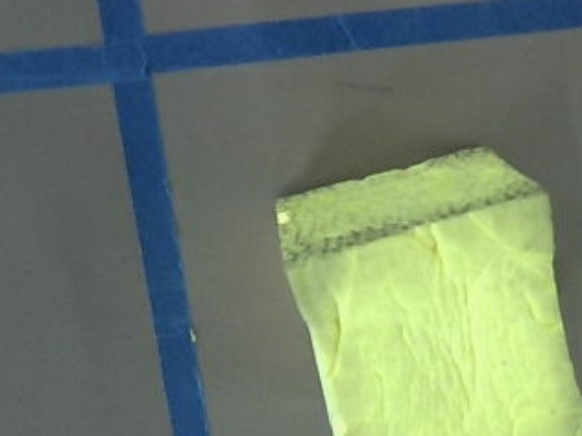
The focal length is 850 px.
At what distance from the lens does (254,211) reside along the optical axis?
23.4 centimetres

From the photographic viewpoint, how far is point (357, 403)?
0.612 feet

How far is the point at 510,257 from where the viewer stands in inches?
7.11

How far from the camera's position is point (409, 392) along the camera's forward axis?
7.35 inches

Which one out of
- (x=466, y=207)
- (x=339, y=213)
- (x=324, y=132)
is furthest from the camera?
(x=324, y=132)

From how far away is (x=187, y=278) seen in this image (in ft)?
0.782

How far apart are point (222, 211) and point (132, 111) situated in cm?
3.5

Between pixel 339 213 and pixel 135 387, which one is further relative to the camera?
pixel 135 387

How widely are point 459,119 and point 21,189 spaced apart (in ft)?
0.379

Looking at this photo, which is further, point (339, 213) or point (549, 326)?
point (339, 213)

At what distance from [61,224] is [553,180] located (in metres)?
0.133

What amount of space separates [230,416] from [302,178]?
7.2 cm

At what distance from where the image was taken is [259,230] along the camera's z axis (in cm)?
23.6

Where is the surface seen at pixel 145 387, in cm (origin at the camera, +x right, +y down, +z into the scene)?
(-4.0, 4.7, 24.6)

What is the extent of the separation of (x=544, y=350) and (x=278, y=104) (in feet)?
0.307

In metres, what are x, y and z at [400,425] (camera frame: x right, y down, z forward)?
(0.024, 0.046, 0.188)

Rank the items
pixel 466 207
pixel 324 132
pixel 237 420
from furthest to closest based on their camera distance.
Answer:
pixel 237 420 → pixel 324 132 → pixel 466 207

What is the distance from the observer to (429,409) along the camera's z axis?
0.615 ft

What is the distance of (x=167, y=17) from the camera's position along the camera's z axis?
22.0 centimetres

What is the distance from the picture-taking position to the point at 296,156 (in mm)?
230

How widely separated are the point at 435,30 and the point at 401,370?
0.302ft

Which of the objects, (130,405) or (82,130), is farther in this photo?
(130,405)

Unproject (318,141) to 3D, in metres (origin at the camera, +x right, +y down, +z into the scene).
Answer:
(0.007, -0.021, 0.230)
